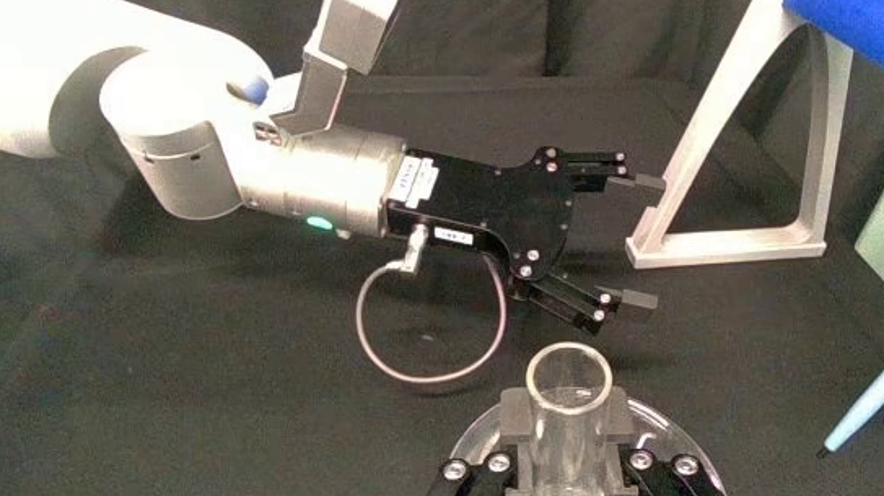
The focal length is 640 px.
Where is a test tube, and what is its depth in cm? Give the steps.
Location: (568, 376)
Edge pixels: (531, 439), (604, 439)
Size in pixels = 604 − 531 = 73 px
True size ≈ 1.6 cm
Distance = focal length × true size ÷ size in pixels = 640 × 1.6 ÷ 73 = 14.0 cm
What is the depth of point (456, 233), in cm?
34.3
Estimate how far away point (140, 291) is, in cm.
43.5
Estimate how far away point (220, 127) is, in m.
0.33
